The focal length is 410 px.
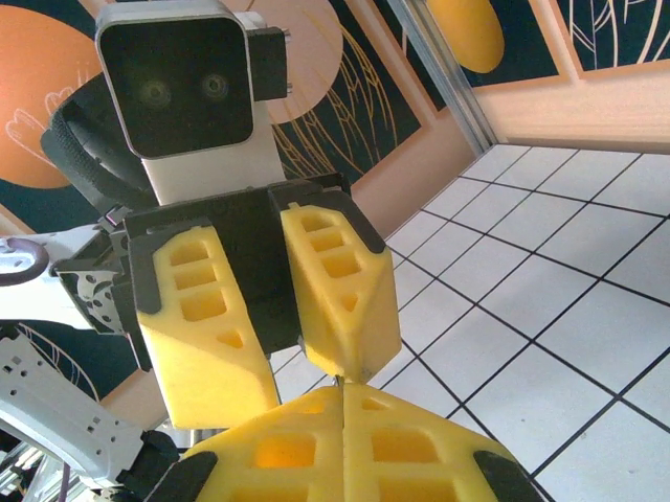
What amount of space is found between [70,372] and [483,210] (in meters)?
0.787

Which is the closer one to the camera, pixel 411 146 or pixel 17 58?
pixel 17 58

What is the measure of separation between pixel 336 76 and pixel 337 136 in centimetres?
10.5

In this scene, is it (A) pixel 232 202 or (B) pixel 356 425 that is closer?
(B) pixel 356 425

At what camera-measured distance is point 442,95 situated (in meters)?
0.816

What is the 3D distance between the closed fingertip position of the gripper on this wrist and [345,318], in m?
0.021

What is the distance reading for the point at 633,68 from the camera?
495 millimetres

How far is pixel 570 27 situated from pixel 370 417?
63.3 cm

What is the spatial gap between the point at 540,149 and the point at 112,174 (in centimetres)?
69.0

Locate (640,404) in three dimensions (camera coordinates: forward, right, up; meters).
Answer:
(0.331, 0.247, -0.120)

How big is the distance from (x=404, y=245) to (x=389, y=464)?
2.285 ft

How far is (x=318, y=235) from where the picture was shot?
132 mm

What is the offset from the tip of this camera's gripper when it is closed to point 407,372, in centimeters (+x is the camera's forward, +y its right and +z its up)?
(42.0, 8.9, -11.2)

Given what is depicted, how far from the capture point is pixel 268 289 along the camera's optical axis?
0.546 ft

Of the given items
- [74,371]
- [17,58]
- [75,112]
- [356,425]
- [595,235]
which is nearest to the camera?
[356,425]

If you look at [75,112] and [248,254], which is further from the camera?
[75,112]

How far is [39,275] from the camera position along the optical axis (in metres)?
0.270

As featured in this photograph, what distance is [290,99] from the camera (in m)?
0.740

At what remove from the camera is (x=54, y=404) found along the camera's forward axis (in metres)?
0.428

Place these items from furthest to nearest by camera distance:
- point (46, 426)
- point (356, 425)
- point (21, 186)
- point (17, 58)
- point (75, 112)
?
point (21, 186) → point (17, 58) → point (46, 426) → point (75, 112) → point (356, 425)

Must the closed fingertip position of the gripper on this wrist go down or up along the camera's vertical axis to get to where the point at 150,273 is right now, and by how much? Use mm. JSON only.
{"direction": "up", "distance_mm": 29}

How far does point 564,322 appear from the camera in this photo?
42.8 centimetres

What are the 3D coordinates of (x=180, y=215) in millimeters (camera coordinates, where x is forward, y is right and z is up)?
(149, -56, 14)

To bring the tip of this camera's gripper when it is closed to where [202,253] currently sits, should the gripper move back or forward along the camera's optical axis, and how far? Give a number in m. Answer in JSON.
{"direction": "forward", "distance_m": 0.036}

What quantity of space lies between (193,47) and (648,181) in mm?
562

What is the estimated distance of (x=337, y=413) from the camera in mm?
76

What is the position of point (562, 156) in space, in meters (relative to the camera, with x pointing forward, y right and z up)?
(0.643, 0.357, 0.155)
